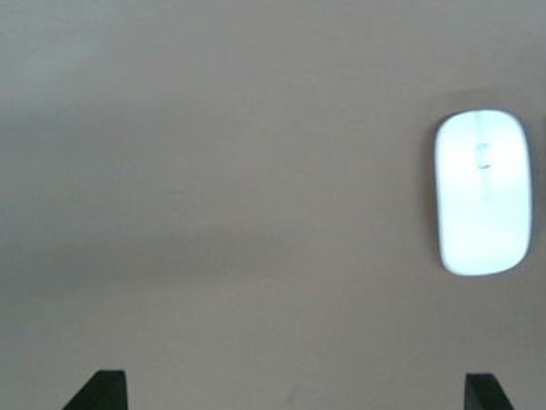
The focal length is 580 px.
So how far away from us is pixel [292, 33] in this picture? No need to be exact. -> 358 mm
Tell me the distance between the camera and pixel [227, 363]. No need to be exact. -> 436 mm
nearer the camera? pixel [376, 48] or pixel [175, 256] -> Pixel [376, 48]
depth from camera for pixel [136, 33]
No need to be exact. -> 370 mm
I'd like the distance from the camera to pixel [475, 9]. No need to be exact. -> 340 mm
